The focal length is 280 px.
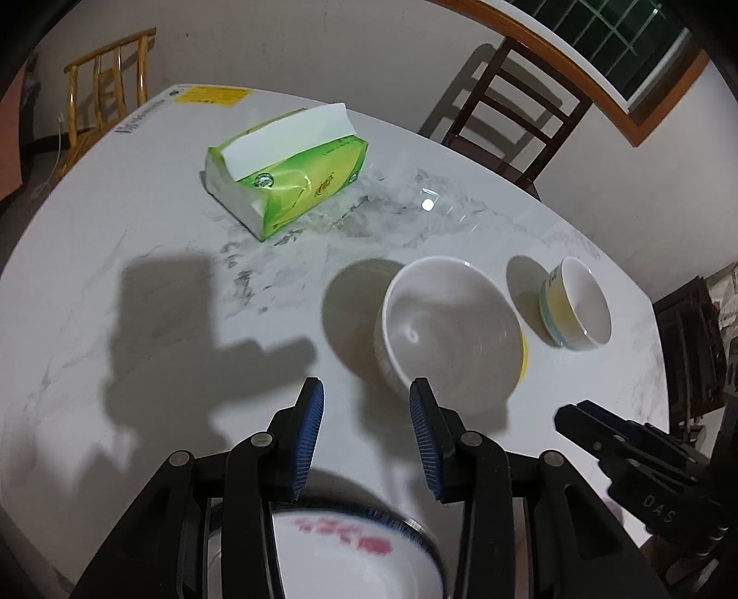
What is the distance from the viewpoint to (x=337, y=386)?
0.664 ft

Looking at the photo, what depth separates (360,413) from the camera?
0.199 meters

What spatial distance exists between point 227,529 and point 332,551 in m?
0.147

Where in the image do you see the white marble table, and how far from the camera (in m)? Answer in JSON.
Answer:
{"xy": [139, 258], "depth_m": 0.189}

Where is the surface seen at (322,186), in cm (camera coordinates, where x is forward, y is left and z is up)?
(23.0, 4.0, 11.1)

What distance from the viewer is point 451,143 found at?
27.93 inches

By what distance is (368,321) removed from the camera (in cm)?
23.1

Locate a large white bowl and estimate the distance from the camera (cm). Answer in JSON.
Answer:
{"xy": [450, 332], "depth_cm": 24.5}

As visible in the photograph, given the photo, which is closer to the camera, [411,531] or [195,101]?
[411,531]

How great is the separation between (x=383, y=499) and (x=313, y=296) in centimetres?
16.7

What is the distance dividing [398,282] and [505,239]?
240 mm

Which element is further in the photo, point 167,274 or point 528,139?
point 528,139

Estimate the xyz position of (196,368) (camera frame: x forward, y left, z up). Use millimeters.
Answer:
(175, 123, -40)

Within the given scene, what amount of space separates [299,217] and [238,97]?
292 mm

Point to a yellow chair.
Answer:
(106, 83)

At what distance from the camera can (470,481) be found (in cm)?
6.3

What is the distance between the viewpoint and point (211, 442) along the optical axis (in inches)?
6.27

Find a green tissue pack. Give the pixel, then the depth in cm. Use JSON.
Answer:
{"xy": [286, 180], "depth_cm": 20.1}

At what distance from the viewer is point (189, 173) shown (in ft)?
0.781

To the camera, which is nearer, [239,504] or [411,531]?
[239,504]

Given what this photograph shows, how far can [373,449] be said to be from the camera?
191 millimetres
